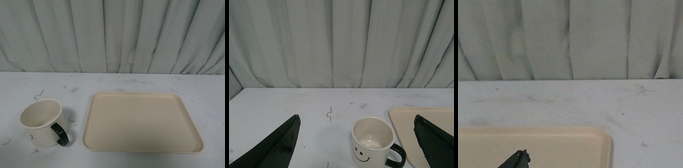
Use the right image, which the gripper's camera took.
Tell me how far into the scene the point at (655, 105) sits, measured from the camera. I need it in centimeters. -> 56.3 cm
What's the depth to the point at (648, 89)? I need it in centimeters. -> 60.5 cm
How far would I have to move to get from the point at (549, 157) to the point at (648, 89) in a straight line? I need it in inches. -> 8.8 in
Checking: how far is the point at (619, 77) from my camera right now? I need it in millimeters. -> 638 mm
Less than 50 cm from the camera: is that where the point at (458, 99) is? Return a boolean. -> False
